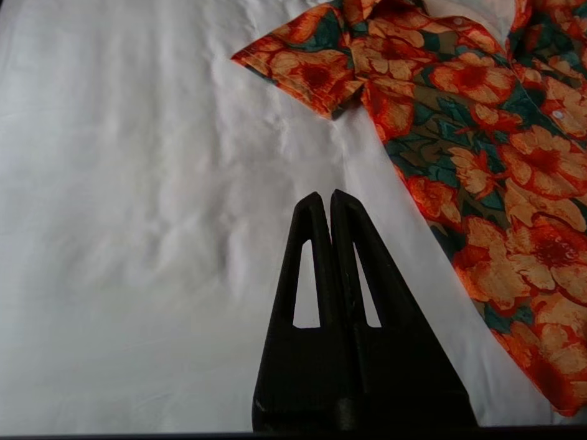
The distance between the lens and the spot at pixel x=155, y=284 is 0.346 m.
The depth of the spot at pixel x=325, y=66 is 0.532 m.
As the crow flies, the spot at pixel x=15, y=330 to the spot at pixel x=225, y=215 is 0.193 m.
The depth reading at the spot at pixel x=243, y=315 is 0.346 m.
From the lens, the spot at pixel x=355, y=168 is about 0.445 m away.
